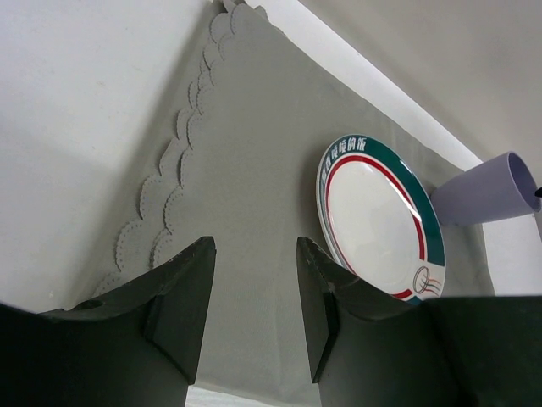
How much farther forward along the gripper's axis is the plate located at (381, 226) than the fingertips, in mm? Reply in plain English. In the pointing direction, the distance still to close between the jaws and the plate located at (381, 226) is 131 millimetres.
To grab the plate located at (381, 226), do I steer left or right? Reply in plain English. In this image, the plate located at (381, 226) sits on the gripper's right.
